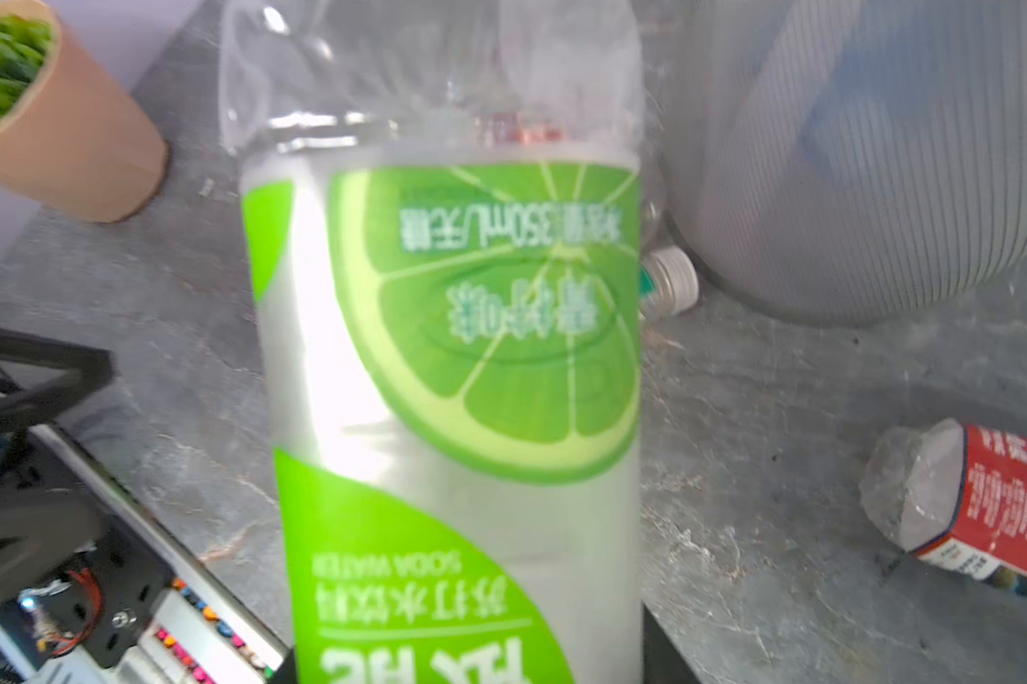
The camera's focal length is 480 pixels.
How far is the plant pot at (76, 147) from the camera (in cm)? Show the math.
Physical size ≈ 12.3 cm
Edge pixels: (11, 190), (77, 39)
Size in pixels = √((77 - 11)² + (190 - 39)²) = 165 px
Depth = focal length · physical size / size in pixels = 480 · 12.3 / 165 = 35.8 cm
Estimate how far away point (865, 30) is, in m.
0.147
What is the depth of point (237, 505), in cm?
36.0
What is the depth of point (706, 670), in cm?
27.7
